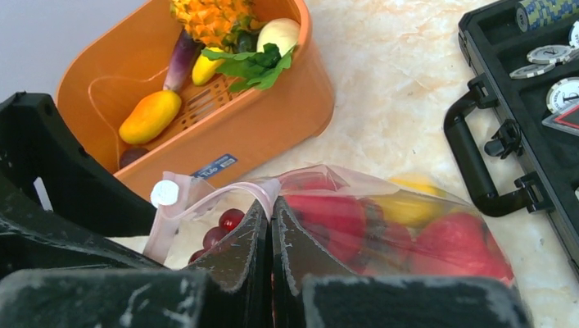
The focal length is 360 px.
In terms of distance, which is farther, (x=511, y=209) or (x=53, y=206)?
(x=511, y=209)

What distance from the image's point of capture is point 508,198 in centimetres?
34.9

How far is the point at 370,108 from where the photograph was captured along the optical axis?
0.485 m

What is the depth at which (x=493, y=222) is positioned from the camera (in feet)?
1.231

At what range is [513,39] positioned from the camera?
38.6cm

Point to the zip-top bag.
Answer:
[391,216]

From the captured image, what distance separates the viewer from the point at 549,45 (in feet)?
1.256

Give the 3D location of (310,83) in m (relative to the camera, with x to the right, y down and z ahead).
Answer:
(0.024, -0.093, 0.406)

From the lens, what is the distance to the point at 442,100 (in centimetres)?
44.8

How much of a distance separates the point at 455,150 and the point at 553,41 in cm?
15.2

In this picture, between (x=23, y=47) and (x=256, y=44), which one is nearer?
(x=256, y=44)

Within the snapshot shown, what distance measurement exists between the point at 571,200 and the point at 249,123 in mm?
314

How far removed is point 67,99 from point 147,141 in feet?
0.434

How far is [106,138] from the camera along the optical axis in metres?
0.573

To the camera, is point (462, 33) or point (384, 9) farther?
point (384, 9)

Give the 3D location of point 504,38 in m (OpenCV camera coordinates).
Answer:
(0.250, -0.146, 0.411)

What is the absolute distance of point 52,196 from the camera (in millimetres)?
215

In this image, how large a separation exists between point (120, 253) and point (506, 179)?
37.6 cm
